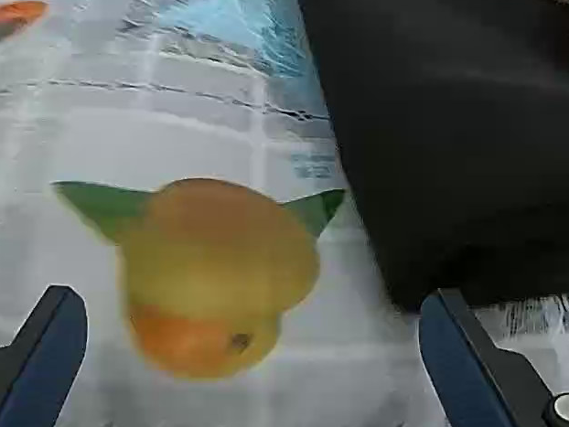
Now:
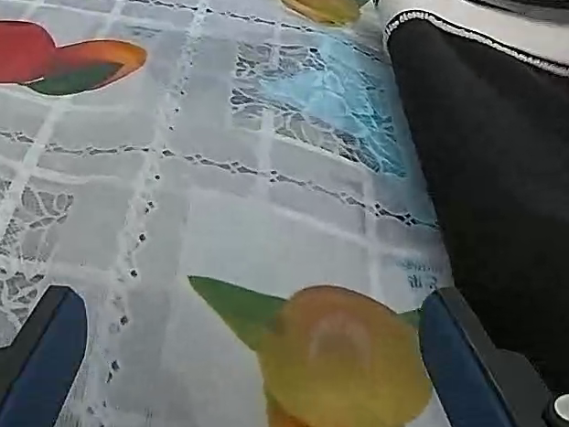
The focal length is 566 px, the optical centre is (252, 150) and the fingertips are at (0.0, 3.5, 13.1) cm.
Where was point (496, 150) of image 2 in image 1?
[398, 40]
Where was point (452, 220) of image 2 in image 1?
[344, 109]
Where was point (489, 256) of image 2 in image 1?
[389, 141]
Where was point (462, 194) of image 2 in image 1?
[357, 83]
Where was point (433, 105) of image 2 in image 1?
[328, 5]
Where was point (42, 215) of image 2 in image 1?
out of view
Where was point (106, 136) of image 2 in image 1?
[1, 80]
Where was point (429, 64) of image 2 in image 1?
out of view
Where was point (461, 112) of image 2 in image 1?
[359, 7]
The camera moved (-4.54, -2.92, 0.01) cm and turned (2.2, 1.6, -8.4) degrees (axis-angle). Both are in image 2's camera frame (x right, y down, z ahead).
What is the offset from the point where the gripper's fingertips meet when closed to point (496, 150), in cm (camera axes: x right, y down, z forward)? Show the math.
In image 1: (398, 40)
Lens distortion: too large to triangulate
Depth ≈ 20.4 cm
Right of the camera ≈ 9.4 cm
Down from the camera ≈ 0.0 cm
From the fingertips = (right, down, depth) - fingertips = (9.4, 0.0, 20.4) - (0.0, 3.5, 13.1) = (9.4, -3.5, 7.3) cm
If I closed now, would that point be between the fingertips? no
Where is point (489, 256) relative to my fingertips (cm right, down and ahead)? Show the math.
In image 1: (389, 141)
Lens distortion: too large to triangulate
Depth ≈ 17.1 cm
Right of the camera ≈ 7.7 cm
Down from the camera ≈ 3.5 cm
From the fingertips = (right, down, depth) - fingertips = (7.7, 3.5, 17.1) - (0.0, 3.5, 13.1) = (7.7, 0.0, 4.0) cm
If I closed now, would that point be between the fingertips? no
